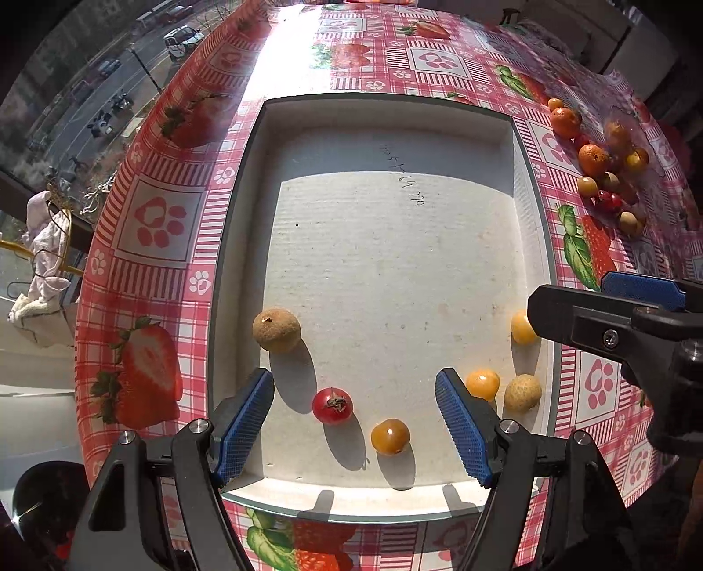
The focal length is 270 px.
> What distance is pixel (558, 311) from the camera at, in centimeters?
6
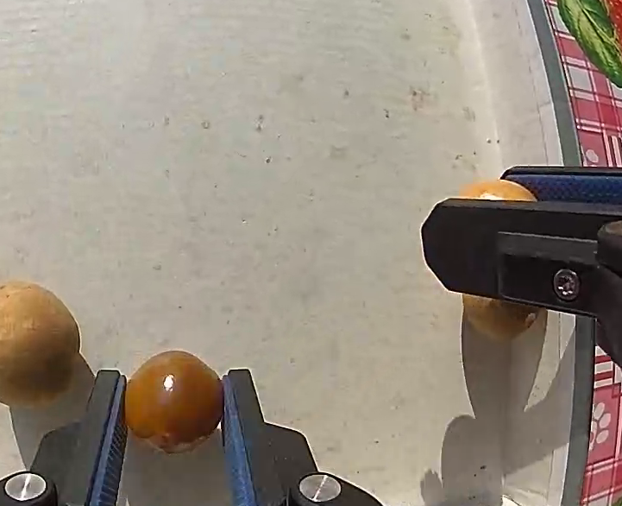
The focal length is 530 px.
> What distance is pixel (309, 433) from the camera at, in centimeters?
13
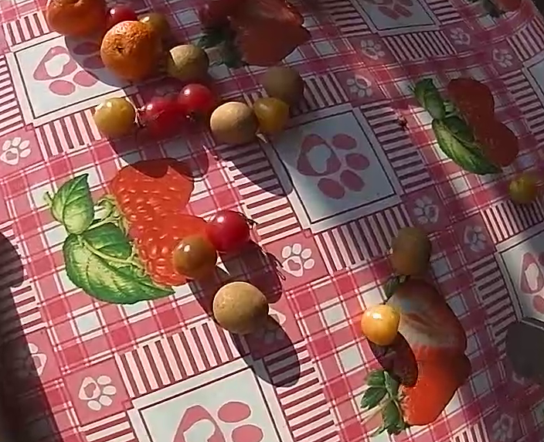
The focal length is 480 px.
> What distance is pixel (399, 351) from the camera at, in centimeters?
26
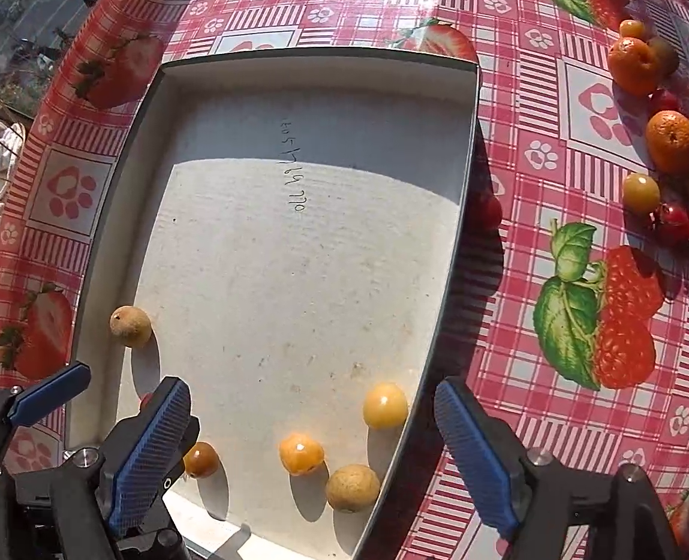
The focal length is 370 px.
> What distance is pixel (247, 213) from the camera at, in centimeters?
20
